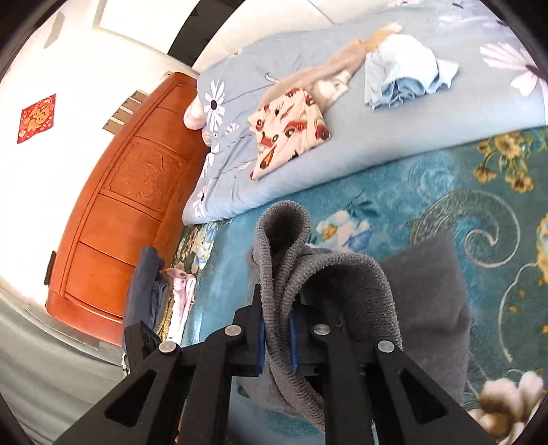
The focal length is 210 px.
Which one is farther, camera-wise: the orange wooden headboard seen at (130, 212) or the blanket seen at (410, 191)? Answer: the orange wooden headboard
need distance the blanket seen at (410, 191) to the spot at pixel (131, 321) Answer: 76.4 centimeters
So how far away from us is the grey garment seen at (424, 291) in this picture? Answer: 14.8 centimeters
